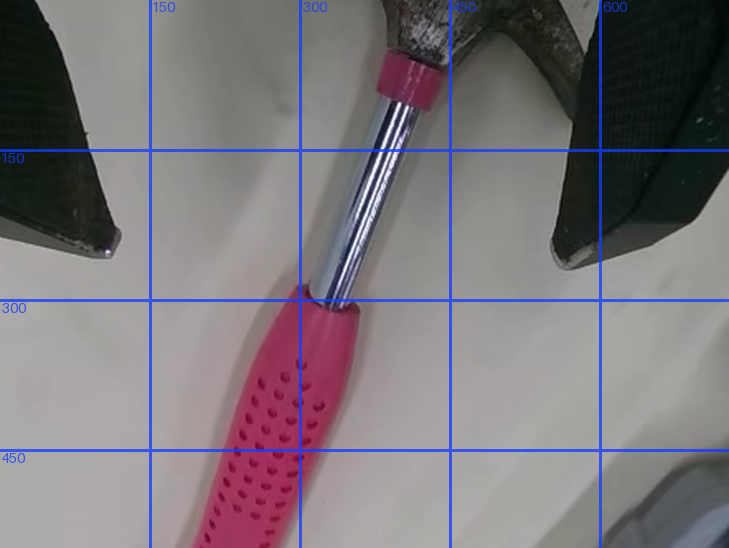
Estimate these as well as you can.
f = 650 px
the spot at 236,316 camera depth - 14 cm.
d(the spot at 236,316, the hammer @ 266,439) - 3 cm.
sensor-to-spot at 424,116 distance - 13 cm.
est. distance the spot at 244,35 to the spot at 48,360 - 9 cm.
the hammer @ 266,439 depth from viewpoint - 14 cm.
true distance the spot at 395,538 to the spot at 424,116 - 10 cm.
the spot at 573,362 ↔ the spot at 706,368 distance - 3 cm.
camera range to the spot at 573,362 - 14 cm.
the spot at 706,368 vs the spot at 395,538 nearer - The spot at 706,368.
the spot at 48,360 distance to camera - 15 cm.
